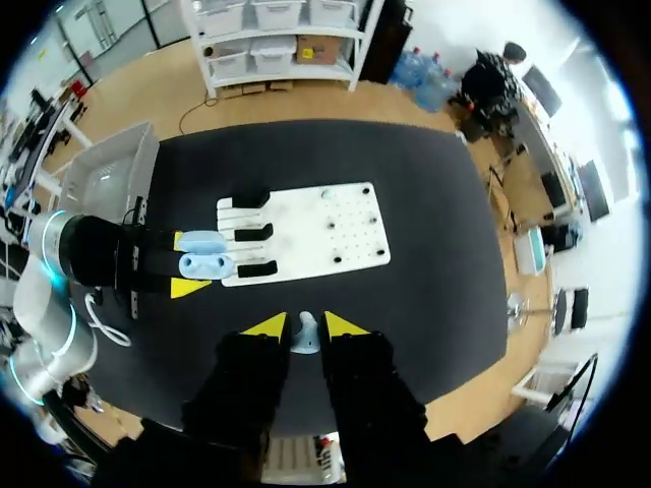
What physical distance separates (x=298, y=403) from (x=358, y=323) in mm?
187

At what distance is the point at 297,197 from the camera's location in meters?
0.381

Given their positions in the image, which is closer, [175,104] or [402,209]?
[402,209]

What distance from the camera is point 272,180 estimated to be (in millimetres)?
393

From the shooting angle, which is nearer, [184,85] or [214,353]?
[214,353]

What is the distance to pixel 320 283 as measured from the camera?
0.356 metres

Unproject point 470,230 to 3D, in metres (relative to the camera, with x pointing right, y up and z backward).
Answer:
(0.375, 0.017, -0.413)

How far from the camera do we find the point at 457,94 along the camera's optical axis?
135.9cm

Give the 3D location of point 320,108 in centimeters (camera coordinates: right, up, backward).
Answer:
(5.9, 96.0, -139.2)

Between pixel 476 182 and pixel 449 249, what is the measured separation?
0.811 ft

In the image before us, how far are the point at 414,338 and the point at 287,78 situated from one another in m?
1.824

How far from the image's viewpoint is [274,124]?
1.402 feet

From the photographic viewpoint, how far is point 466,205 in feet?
1.406

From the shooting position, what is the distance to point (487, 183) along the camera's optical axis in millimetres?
1368

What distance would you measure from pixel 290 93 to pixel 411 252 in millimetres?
1598

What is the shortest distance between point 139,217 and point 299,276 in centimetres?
25.5

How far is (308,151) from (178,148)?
30.2cm

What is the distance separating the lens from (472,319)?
36.3 cm

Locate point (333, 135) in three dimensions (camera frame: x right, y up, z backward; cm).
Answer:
(4.4, 22.2, -43.2)

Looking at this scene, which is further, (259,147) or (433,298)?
(259,147)

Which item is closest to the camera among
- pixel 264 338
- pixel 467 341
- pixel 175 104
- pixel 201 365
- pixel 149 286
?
pixel 264 338

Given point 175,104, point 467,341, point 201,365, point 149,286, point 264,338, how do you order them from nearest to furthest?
point 264,338 < point 149,286 < point 201,365 < point 467,341 < point 175,104

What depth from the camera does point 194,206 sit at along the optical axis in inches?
14.45
